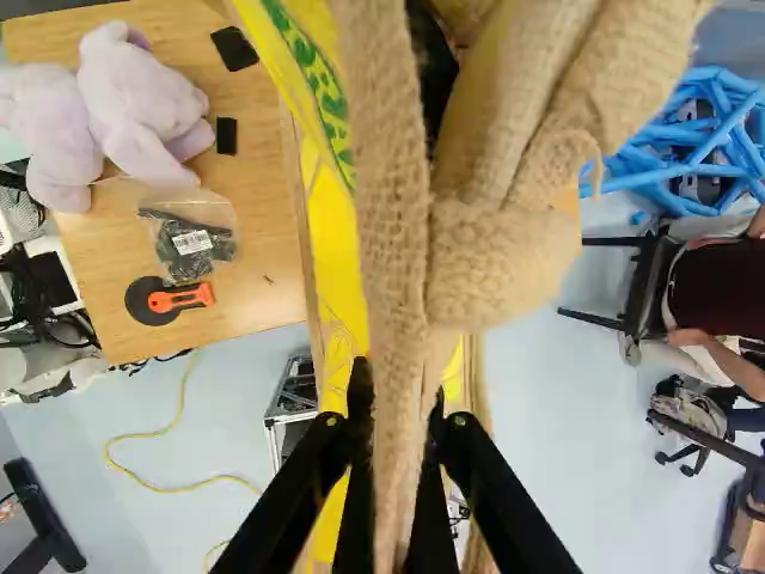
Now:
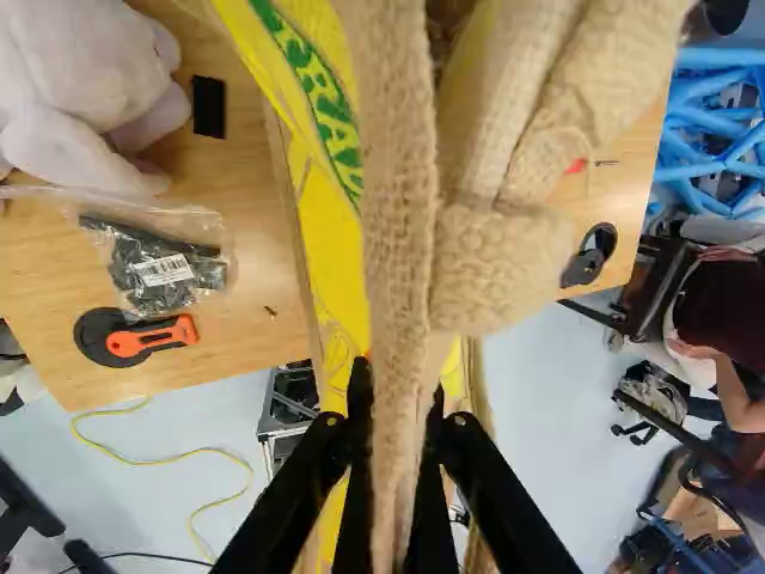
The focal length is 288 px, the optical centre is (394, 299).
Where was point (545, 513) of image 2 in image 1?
[597, 566]
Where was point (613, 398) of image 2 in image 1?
[649, 420]
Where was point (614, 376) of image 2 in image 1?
[643, 393]
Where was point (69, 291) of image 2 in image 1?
[126, 263]
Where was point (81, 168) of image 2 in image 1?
[147, 156]
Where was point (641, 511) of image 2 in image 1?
[715, 563]
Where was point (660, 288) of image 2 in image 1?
[650, 280]
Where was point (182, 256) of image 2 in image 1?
[205, 231]
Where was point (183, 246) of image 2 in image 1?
[206, 228]
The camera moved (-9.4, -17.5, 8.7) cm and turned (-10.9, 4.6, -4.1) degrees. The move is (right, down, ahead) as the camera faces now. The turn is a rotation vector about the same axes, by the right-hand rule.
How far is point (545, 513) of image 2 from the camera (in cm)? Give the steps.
Match in image 1: (597, 566)
Lens distortion: too large to triangulate
Depth ≈ 226.2 cm
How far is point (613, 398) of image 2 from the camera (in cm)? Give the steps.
Match in image 1: (649, 420)
Lens distortion: small
Without the rotation = (649, 420) rotated by (10.9, -4.6, 4.1) degrees = (591, 369)
Disparity in y = 369 - 398 = -29 px
Pixels from centre = 369 - 299 = 70 px
Depth = (focal length · move down - pixels from centre · move ahead) / disparity = (288 · (-17.5) - 70 · 8.7) / (-29) = (-5040 - 609) / (-29) = -5649 / (-29) = 194.8 cm
